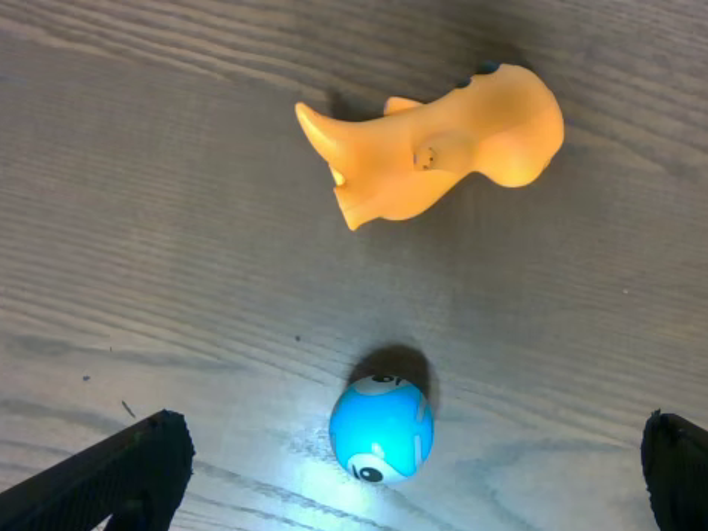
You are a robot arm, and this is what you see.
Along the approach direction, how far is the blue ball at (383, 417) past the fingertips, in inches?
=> ~4.8 in.
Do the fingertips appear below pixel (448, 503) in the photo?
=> No.
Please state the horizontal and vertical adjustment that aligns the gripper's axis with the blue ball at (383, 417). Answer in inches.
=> Left: 0.6 in, then down: 4.3 in.
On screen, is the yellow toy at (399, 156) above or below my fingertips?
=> Above.
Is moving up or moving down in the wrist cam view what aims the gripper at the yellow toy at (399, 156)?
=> Up.
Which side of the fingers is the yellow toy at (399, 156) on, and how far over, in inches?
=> Left: 0.2 in.
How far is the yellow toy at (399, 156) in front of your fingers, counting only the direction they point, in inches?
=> ~7.2 in.
